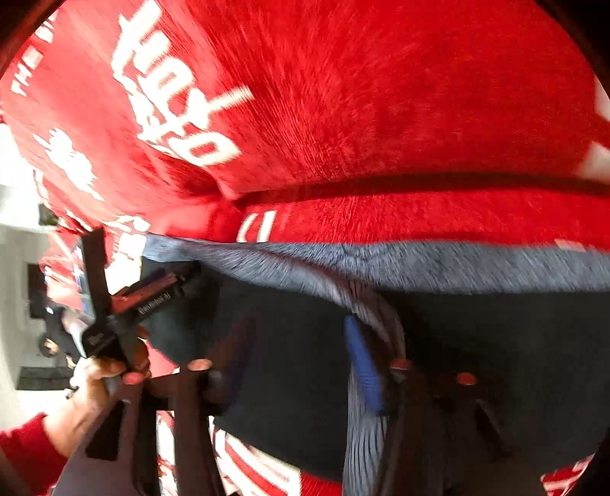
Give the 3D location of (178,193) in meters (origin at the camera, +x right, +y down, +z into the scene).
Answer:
(-0.183, -0.099, 0.309)

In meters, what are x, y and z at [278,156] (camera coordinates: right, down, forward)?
(-0.016, -0.074, 0.157)

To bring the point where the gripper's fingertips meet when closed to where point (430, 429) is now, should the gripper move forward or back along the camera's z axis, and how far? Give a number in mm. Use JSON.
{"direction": "back", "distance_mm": 85}

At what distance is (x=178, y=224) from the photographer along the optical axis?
362 mm

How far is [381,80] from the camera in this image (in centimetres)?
8.1

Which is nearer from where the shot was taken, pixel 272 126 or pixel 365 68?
pixel 365 68

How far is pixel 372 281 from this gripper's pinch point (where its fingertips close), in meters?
0.06

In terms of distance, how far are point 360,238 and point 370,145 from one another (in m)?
0.08

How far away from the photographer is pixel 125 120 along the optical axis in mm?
154

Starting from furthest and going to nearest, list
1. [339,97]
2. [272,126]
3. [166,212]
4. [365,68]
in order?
1. [166,212]
2. [272,126]
3. [339,97]
4. [365,68]

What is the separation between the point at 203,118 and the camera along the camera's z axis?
0.14m

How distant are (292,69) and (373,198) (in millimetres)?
118

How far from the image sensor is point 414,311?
0.426 feet

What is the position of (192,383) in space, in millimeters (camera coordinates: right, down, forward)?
(-35, 40, 62)

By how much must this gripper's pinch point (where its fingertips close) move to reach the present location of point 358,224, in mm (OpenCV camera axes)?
(45, -65, 54)

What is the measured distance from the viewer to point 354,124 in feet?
0.37

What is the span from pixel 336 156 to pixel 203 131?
0.335ft

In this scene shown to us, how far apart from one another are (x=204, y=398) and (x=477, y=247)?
15.5cm

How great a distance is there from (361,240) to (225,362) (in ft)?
0.45

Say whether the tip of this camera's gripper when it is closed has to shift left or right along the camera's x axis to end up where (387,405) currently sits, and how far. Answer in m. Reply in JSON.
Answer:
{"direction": "right", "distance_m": 0.026}

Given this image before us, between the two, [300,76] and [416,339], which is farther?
[416,339]

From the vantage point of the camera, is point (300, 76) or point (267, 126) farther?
point (267, 126)

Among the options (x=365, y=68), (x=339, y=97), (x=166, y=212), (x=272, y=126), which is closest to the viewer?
(x=365, y=68)

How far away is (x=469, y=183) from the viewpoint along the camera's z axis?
0.13 meters

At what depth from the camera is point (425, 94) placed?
3.09 inches

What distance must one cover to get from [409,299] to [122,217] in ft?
2.16

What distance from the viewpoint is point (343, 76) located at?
0.284 feet
